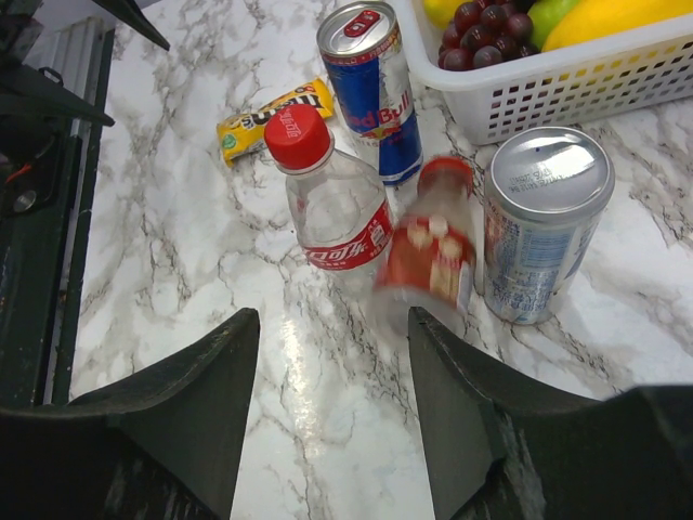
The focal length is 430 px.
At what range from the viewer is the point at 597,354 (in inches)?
10.42

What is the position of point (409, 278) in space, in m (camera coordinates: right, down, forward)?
(0.032, 0.009, 0.224)

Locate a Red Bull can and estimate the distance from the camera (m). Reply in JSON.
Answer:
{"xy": [374, 87], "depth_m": 0.272}

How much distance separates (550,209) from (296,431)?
219mm

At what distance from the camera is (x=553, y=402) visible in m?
0.067

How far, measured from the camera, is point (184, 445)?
0.083 m

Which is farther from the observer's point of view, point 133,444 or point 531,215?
point 531,215

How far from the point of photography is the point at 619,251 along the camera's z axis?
290 millimetres

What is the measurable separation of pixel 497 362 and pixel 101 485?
0.077 metres

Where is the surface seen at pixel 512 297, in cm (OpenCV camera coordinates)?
(9.5, 2.0, 24.8)

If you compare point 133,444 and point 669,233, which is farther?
point 669,233

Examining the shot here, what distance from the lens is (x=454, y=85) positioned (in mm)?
258

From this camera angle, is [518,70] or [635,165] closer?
[518,70]

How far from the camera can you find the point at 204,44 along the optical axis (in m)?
0.555

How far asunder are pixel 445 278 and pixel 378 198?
59 mm

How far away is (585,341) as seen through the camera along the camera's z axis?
0.270 metres

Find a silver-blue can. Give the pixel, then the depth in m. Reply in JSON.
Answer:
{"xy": [545, 222], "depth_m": 0.176}

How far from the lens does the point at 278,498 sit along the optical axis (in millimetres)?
276

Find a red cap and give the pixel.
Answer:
[445, 170]

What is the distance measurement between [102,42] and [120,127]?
0.787 feet
